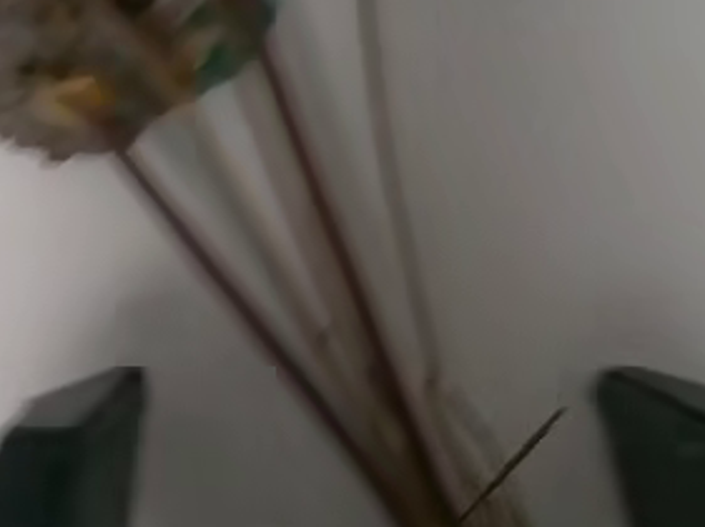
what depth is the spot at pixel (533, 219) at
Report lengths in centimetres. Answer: 11.8 cm
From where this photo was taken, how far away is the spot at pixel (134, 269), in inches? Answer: 4.8 in
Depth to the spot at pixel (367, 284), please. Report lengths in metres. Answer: 0.118 m
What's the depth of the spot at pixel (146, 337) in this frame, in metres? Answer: 0.118 m
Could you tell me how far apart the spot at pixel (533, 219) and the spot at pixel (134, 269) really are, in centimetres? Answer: 4.8 cm
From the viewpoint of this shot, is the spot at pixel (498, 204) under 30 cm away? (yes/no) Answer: yes
